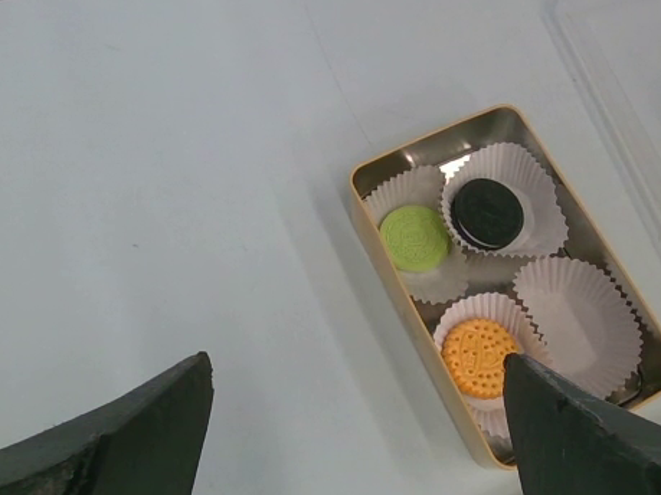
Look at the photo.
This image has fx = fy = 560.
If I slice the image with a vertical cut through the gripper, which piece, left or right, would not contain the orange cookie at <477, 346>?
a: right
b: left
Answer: b
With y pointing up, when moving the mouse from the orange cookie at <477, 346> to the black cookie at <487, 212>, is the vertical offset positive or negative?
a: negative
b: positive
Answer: b
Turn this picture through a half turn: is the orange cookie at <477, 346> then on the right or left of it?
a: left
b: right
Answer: a
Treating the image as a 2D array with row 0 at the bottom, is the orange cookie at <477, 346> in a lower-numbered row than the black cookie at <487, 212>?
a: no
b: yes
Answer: b
